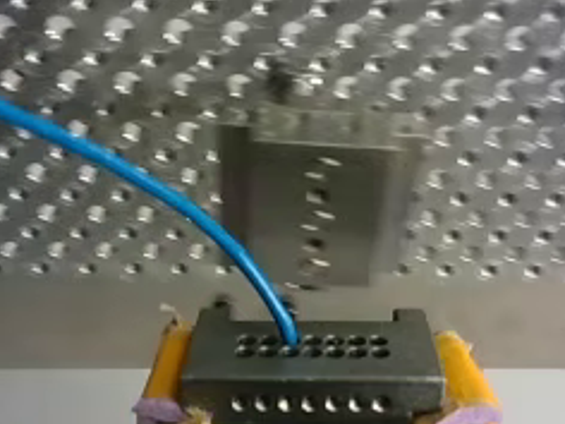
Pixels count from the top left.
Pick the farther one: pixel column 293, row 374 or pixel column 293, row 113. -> Pixel column 293, row 113, by depth.
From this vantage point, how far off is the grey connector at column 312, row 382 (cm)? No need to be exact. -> Its depth is about 11 cm.
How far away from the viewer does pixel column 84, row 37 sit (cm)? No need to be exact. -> Close to 25 cm.
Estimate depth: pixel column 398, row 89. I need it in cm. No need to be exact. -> It's about 27 cm away.
